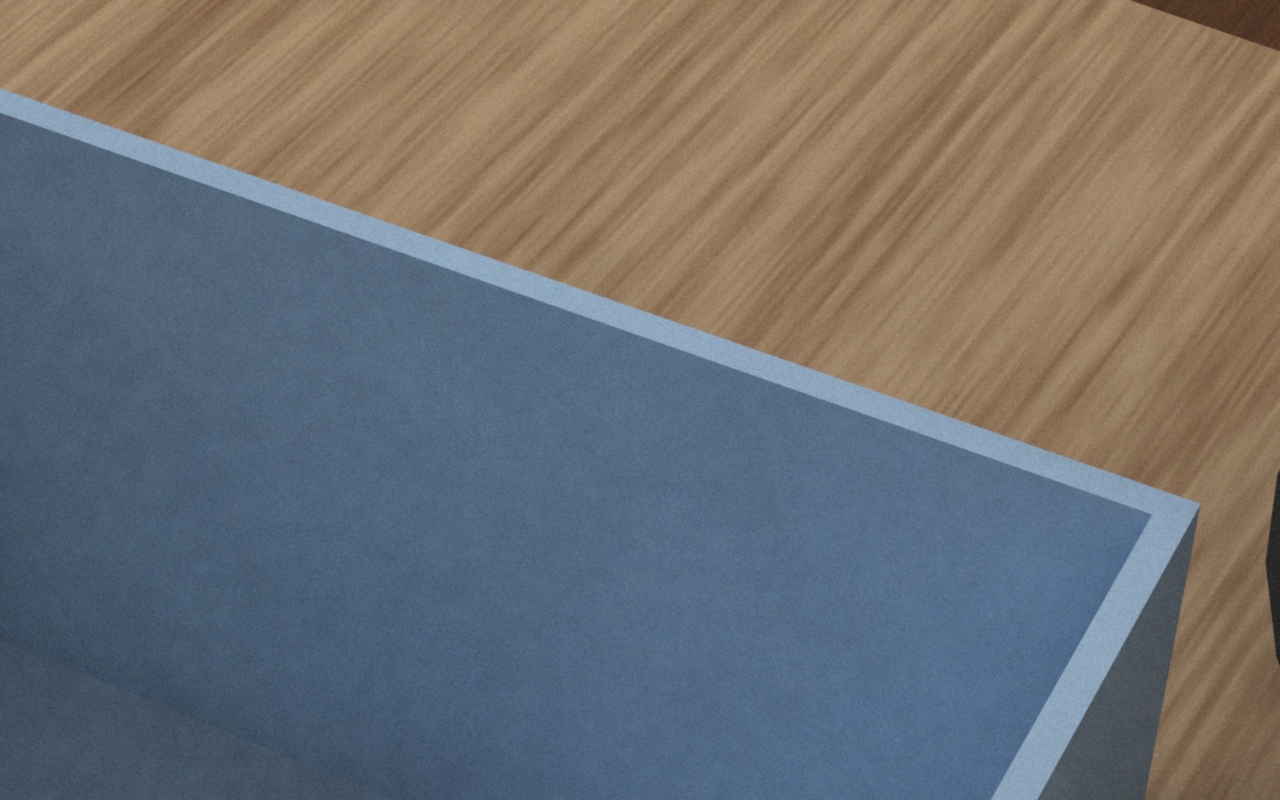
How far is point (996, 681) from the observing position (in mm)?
473

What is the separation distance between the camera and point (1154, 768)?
569 mm

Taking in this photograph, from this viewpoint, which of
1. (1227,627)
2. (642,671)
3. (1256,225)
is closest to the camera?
(642,671)

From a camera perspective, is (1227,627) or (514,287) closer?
(514,287)

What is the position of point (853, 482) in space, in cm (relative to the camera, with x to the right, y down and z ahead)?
(2.9, 1.1, 46.2)

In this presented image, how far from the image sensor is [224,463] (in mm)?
522

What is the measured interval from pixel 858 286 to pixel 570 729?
0.536ft

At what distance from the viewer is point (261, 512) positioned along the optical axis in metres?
0.525

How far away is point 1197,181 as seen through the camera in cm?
68.7

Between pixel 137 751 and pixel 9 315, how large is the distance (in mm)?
81

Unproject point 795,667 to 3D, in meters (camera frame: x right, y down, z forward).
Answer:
(0.022, 0.038, 0.490)

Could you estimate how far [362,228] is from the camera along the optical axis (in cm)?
47.9

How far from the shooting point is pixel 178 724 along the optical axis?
0.566 m

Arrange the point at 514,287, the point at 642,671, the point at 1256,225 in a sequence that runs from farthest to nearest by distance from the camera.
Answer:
1. the point at 1256,225
2. the point at 642,671
3. the point at 514,287

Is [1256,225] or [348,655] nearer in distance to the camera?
[348,655]

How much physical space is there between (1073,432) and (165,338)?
7.60 inches

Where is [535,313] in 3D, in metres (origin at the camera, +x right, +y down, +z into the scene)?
(-0.014, -0.012, 0.470)

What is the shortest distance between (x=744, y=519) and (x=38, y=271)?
118 millimetres

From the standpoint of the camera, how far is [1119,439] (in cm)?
62.9

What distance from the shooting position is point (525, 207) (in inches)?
26.56

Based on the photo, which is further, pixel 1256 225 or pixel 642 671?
pixel 1256 225

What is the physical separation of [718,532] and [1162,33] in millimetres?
281

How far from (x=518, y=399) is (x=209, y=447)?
0.063 metres
